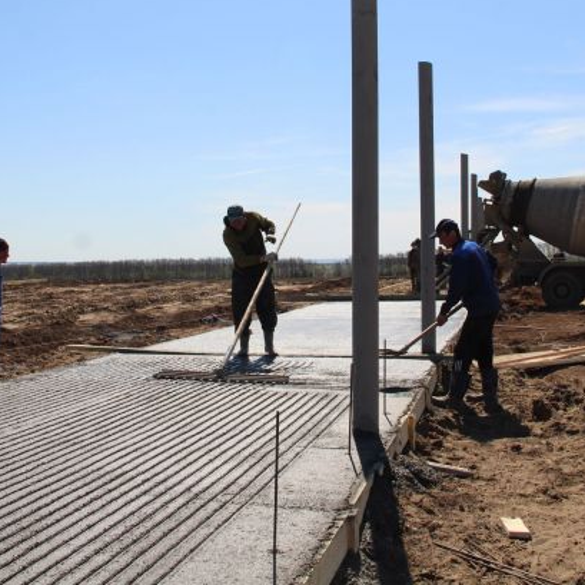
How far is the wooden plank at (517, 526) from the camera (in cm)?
425.8
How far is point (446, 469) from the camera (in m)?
5.27
